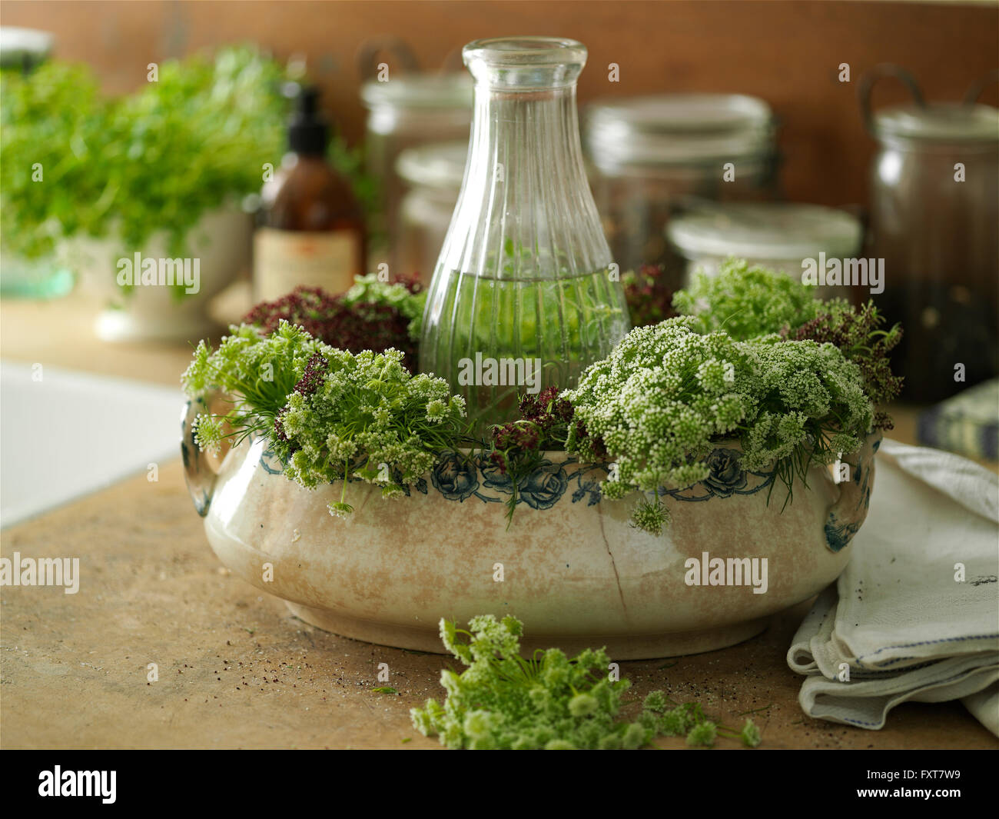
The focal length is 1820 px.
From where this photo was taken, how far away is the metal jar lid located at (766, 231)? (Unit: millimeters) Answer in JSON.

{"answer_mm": 1155}

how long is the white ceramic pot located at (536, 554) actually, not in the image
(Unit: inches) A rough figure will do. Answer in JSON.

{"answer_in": 10}

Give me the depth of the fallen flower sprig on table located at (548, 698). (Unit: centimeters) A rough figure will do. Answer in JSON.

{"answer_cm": 72}

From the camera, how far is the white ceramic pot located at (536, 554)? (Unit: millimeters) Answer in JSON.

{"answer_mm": 754}

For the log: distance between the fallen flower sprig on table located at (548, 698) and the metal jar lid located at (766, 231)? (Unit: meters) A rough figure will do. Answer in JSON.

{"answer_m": 0.51}

